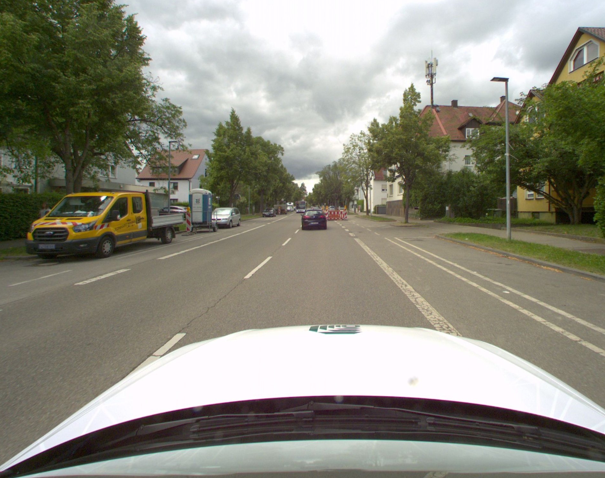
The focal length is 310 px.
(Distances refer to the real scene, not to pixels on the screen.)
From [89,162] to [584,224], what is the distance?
102ft

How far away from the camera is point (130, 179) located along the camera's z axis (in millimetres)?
36029

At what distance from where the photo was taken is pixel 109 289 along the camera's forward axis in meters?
6.46

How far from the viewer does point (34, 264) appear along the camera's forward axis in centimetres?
989

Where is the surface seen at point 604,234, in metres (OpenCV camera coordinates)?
(10.43, -0.15, 9.85)

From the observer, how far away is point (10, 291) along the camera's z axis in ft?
22.5

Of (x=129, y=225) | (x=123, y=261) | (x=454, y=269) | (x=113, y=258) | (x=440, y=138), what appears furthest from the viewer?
(x=440, y=138)

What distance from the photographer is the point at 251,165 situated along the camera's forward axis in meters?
33.7

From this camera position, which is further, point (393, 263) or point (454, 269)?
point (393, 263)

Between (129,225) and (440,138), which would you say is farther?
(440,138)

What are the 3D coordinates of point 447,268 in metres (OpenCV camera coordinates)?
(3.52, 0.70, 7.34)

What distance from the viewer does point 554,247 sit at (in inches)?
365

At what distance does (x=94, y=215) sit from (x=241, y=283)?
6.55 meters

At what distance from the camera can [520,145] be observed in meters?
15.0

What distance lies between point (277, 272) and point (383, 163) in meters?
19.9

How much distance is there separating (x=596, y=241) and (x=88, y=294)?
586 inches

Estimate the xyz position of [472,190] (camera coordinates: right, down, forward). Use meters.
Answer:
(9.98, -2.80, 17.19)

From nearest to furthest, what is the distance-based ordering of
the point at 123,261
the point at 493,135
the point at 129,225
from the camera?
the point at 123,261, the point at 129,225, the point at 493,135

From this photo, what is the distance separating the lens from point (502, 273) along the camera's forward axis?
6.74 metres

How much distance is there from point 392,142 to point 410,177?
4.62m

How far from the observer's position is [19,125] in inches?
449

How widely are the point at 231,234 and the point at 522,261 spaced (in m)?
14.8
